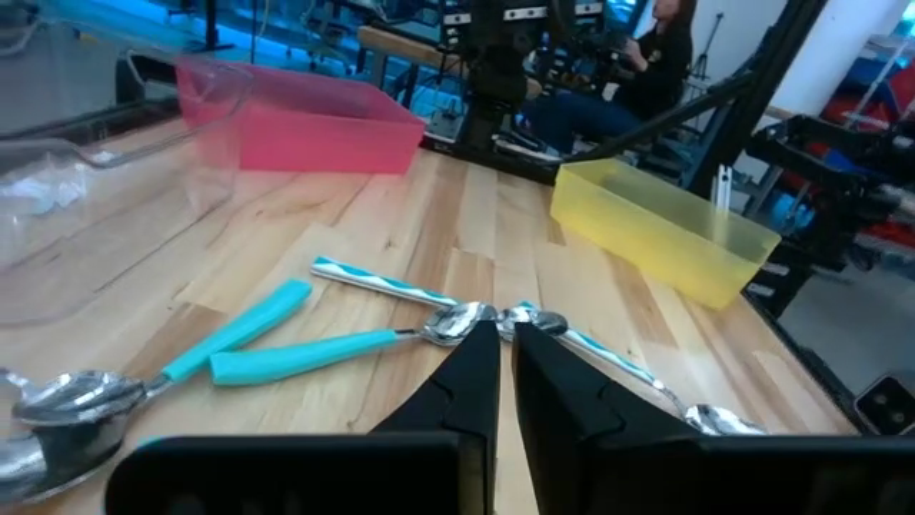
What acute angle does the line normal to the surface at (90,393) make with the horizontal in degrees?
approximately 84°
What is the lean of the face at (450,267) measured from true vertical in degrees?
approximately 90°
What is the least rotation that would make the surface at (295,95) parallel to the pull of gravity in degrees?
approximately 22°
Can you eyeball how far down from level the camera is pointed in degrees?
approximately 28°
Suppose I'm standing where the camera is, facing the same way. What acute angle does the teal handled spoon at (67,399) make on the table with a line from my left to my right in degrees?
approximately 50°
